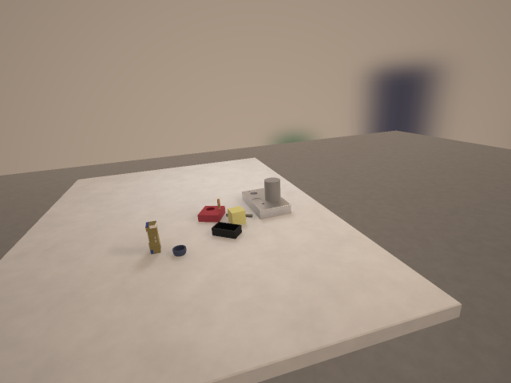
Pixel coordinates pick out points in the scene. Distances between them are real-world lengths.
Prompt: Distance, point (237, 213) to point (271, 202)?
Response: 12.9 cm

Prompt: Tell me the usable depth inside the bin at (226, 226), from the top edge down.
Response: 1.9 cm

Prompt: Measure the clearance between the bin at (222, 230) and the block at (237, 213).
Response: 2.4 cm

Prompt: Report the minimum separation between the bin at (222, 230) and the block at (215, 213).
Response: 4.2 cm

